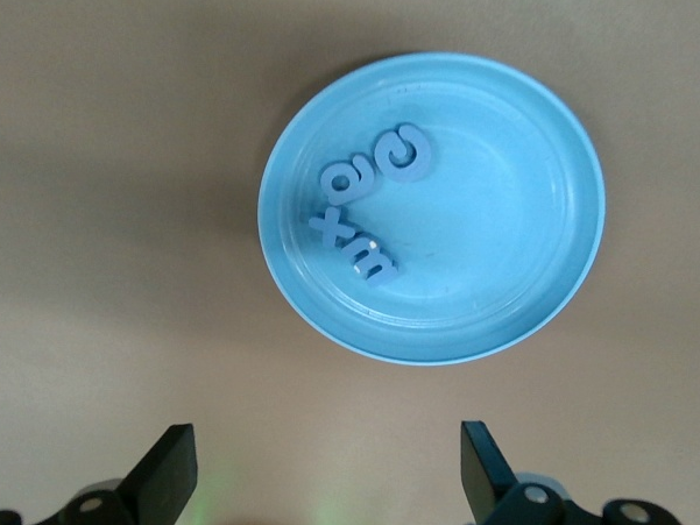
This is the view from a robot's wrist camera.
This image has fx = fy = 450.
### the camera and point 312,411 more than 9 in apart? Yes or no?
Yes.

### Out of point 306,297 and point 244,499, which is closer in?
point 306,297

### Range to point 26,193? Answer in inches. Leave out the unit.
12.0

